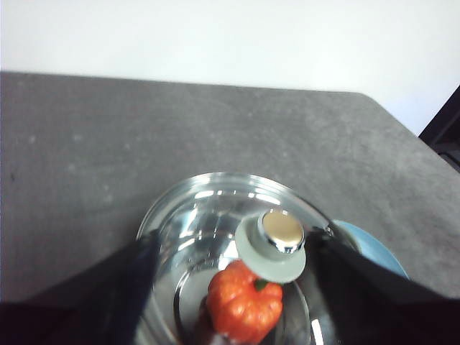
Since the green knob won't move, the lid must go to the right in the image to meet it.
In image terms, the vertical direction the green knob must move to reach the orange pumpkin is down.
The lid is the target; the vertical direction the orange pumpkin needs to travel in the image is up.
